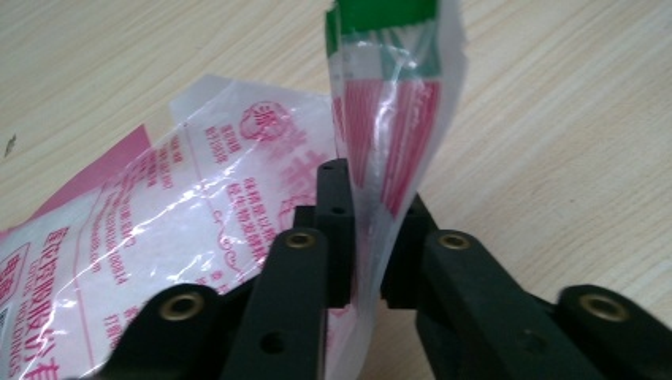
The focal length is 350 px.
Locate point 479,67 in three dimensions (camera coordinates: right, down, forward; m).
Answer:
(0.064, -0.055, 0.152)

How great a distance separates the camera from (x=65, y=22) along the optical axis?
256 mm

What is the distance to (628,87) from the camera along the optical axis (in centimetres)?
13.2

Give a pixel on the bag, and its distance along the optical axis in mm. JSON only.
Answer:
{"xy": [183, 238], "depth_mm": 120}

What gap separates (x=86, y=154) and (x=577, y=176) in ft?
0.764

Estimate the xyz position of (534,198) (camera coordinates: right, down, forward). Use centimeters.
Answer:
(7.1, 0.3, 12.2)

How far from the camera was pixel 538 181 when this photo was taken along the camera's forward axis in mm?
125

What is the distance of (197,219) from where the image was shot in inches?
4.85

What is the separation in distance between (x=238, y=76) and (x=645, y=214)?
185mm

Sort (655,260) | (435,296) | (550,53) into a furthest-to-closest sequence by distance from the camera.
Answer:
(550,53) → (655,260) → (435,296)

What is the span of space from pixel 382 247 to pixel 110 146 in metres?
0.174

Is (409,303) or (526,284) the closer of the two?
(409,303)

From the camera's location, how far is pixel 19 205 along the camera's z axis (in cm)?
18.1

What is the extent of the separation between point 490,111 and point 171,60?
0.592ft

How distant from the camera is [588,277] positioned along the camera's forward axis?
10.8 cm

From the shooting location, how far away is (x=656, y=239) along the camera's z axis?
108mm

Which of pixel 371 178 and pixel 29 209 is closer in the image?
pixel 371 178

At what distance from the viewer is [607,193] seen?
0.118 meters
